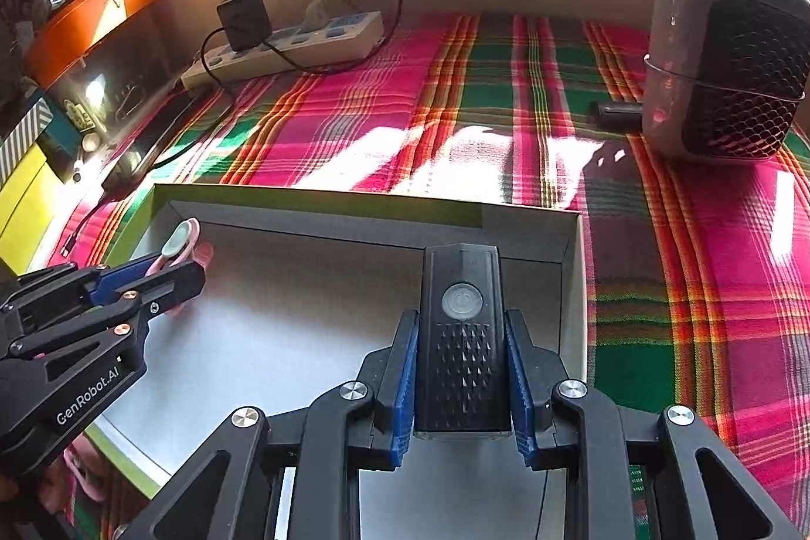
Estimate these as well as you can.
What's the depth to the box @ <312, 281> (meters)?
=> 0.159 meters
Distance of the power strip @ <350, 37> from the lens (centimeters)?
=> 28.5 centimeters
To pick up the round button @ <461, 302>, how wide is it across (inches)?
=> 0.5 inches
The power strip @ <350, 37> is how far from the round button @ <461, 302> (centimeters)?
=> 28.3 centimeters
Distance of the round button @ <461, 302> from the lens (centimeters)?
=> 10.9 centimeters
